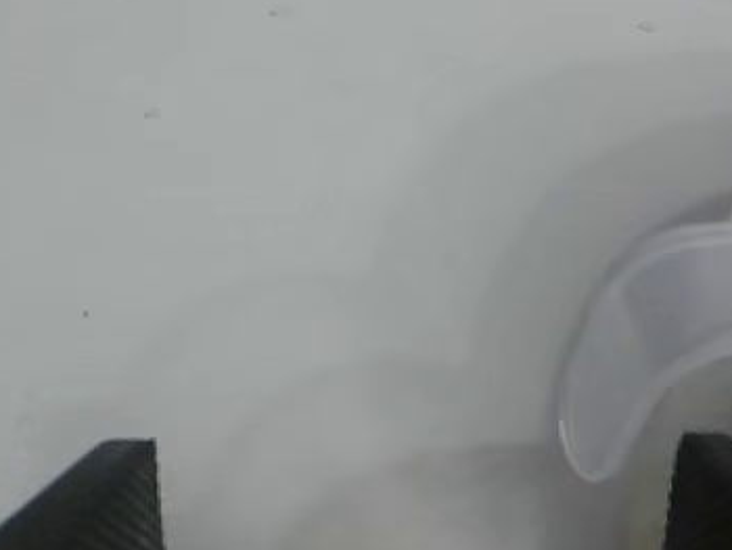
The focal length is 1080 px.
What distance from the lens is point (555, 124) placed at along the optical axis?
0.28 metres

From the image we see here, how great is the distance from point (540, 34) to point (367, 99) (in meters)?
0.07

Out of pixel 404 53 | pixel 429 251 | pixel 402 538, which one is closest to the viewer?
pixel 402 538

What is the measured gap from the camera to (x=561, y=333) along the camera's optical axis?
22.7 cm

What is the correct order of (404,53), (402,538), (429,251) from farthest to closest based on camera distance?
(404,53)
(429,251)
(402,538)

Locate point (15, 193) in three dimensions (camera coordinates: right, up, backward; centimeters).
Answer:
(-7.5, 1.8, -23.7)

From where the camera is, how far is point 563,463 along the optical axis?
0.20 metres

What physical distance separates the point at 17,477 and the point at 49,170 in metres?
0.08

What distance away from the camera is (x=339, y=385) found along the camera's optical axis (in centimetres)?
21.0

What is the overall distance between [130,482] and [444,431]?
102 millimetres

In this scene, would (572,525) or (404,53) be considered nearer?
(572,525)

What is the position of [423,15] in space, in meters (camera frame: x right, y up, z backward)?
(0.017, 0.075, -0.309)

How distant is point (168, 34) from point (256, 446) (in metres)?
0.13

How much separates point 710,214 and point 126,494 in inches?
7.50

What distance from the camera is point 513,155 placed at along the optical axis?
268 millimetres

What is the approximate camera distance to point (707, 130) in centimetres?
28.7

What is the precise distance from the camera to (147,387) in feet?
0.67

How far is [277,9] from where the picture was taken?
0.990 feet

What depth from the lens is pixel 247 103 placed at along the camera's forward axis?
0.27 metres

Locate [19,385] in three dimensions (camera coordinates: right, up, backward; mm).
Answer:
(-63, -20, -201)

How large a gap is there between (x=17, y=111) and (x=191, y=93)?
4.1 cm

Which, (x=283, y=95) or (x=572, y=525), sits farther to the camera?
(x=283, y=95)
